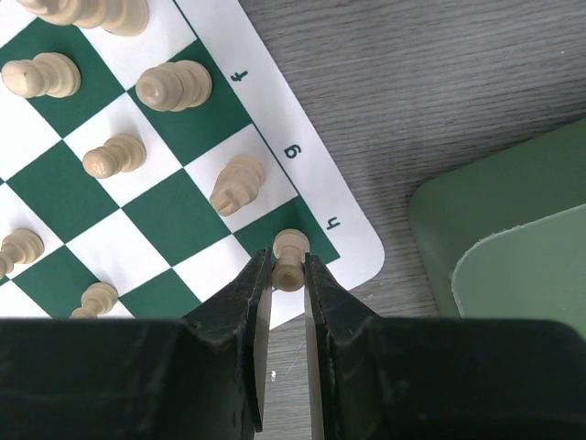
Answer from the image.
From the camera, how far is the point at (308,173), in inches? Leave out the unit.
6.1
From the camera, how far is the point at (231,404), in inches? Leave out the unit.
2.5
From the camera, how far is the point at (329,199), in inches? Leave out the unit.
6.3
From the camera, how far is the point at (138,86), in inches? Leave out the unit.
4.1
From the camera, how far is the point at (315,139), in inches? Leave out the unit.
5.9
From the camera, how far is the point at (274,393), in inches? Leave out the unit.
8.3
